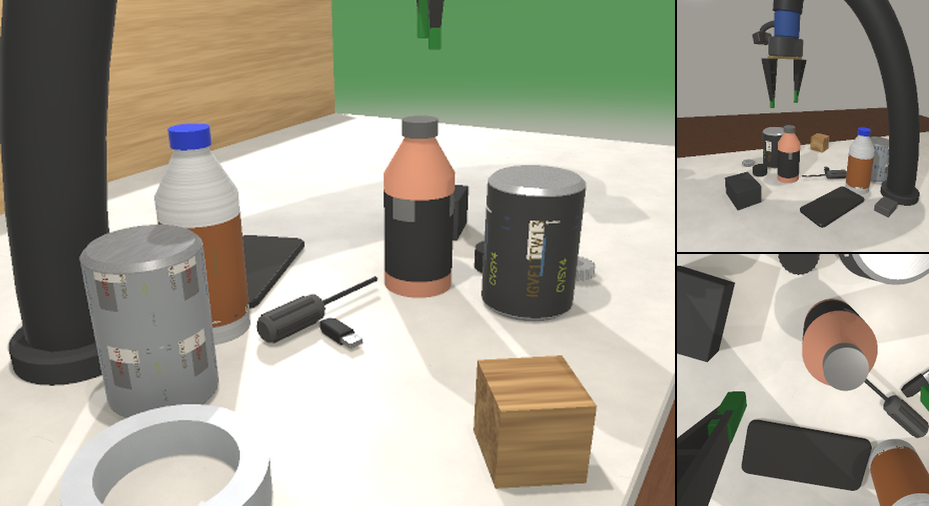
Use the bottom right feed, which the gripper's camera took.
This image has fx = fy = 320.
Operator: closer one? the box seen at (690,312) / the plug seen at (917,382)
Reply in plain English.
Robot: Of the box seen at (690,312) and the plug seen at (917,382), the shallower in depth is the box.
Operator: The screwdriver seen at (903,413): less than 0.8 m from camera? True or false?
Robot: True.
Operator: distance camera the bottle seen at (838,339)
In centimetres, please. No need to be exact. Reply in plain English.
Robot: Measured from the camera, the bottle seen at (838,339) is 22 cm away.
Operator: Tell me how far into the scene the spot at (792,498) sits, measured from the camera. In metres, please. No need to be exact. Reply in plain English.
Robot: The camera sees the spot at (792,498) at a depth of 0.43 m.
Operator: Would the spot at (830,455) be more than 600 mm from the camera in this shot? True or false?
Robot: False.
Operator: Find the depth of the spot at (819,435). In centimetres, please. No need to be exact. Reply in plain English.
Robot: The distance between the lens and the spot at (819,435) is 39 cm.
